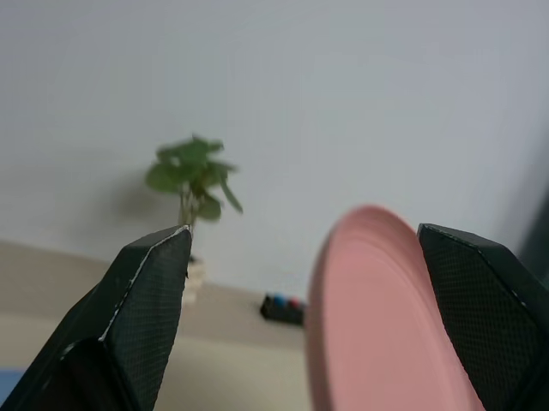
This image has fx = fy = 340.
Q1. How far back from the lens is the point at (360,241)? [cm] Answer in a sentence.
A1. The estimated depth of the point at (360,241) from the camera is 23.7 centimetres.

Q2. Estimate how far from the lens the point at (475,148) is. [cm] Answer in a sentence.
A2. The point at (475,148) has a depth from the camera of 84.7 centimetres.

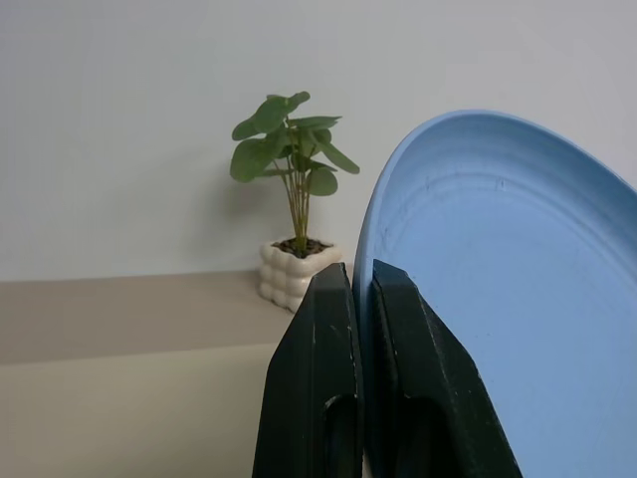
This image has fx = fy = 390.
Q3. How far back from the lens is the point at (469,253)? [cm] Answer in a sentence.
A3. The estimated depth of the point at (469,253) from the camera is 14.9 centimetres.

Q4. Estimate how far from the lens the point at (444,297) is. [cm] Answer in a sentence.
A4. The point at (444,297) has a depth from the camera of 13.1 centimetres.

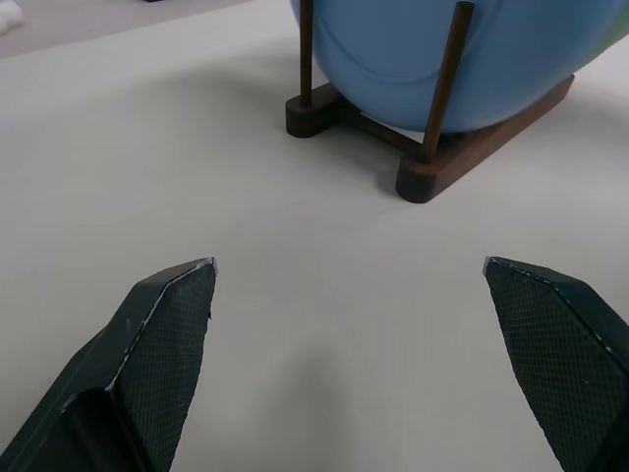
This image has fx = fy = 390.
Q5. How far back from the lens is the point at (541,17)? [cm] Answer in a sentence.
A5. The estimated depth of the point at (541,17) from the camera is 15.5 centimetres.

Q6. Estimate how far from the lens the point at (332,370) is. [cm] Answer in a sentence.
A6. The point at (332,370) has a depth from the camera of 13.5 centimetres.

